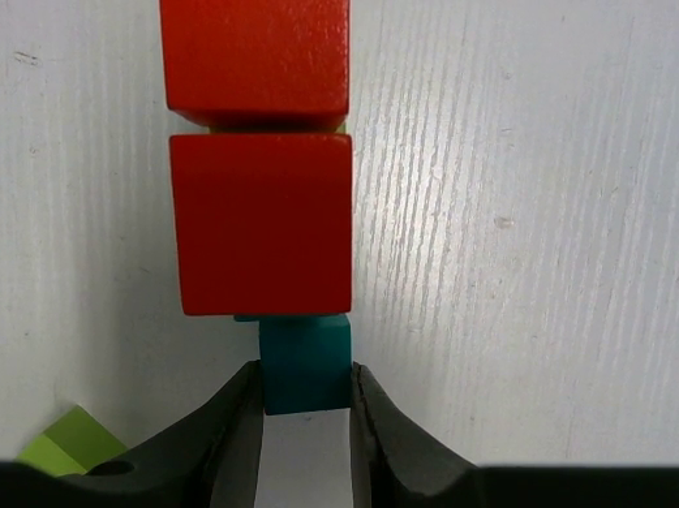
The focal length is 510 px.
(1) If a torch held at the camera lights two identical objects, which ends up lit more weakly, the teal cube near (308, 351) or the red cube near (261, 201)?
a: the red cube
b: the teal cube
Solution: b
(2) A list sorted from nearest to farthest from the camera puts the teal cube near (308, 351) before the red cube near (261, 201). Is that order correct or wrong?
a: correct
b: wrong
Solution: b
